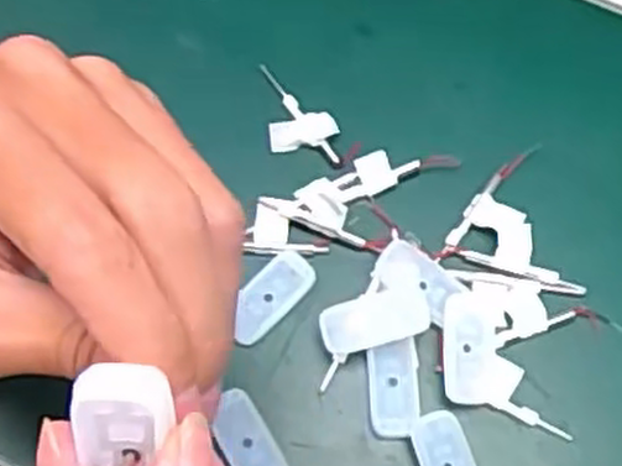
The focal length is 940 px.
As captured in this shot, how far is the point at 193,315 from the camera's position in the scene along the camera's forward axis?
0.664ft

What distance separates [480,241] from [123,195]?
0.24m

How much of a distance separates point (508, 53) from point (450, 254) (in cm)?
11.0

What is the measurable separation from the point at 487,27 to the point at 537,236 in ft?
0.38

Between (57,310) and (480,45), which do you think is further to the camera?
(480,45)

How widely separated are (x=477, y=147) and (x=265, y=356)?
5.25 inches

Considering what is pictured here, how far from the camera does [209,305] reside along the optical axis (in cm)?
20.9

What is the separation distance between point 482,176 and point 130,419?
0.27 metres

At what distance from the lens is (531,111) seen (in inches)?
17.18

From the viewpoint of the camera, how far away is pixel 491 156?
0.42 m

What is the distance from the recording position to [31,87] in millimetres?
210

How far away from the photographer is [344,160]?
421mm

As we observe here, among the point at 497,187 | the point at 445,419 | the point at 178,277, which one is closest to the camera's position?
the point at 178,277

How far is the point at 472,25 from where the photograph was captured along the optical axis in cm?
46.2

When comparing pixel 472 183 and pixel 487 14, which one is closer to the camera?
pixel 472 183

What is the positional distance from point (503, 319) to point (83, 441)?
0.806 feet

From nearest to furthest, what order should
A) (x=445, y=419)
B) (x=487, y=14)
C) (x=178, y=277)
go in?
(x=178, y=277) < (x=445, y=419) < (x=487, y=14)

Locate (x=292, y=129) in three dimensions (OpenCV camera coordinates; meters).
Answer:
(-0.008, -0.047, 0.424)

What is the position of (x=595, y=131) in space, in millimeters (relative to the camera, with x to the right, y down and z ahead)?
(131, -47, 435)

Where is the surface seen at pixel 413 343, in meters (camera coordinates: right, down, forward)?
(0.042, 0.045, 0.390)

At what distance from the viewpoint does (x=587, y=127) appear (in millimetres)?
436

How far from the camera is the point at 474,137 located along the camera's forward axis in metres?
0.43
